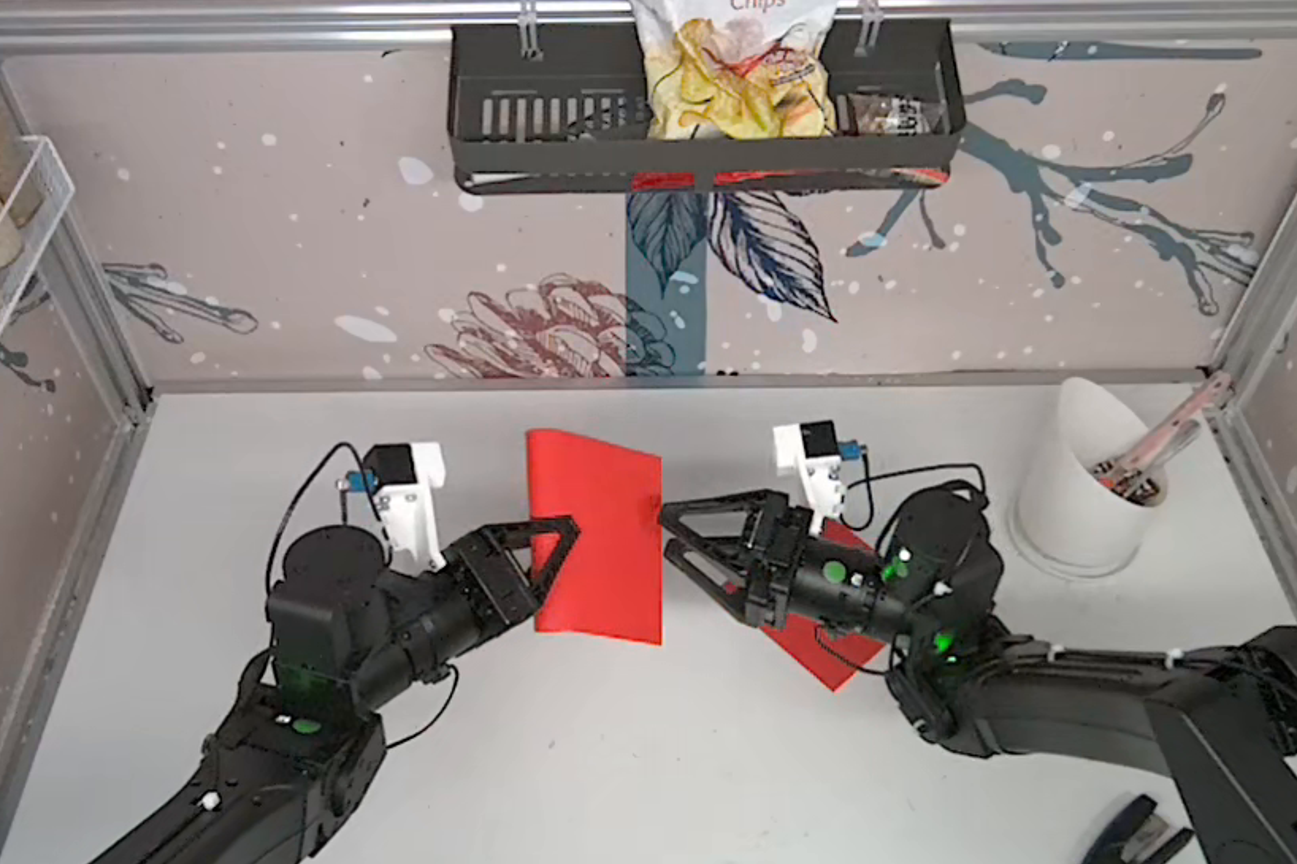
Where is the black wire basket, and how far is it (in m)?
(535, 108), 0.956 m
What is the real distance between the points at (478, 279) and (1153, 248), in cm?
70.1
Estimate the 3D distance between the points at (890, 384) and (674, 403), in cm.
23.9
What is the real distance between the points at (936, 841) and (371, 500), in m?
0.521
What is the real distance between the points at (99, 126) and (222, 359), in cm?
27.8
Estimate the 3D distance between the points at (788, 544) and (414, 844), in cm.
39.1
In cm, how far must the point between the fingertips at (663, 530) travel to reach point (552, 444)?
10.2
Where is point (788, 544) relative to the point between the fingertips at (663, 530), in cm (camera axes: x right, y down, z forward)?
8.2, 0.7, -6.3
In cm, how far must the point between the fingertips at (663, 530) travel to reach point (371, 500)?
21.4
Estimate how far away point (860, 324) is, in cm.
124.4
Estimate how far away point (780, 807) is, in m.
0.928
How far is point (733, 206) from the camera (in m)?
1.148
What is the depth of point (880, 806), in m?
0.934
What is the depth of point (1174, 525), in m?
1.038
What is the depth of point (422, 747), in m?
0.749
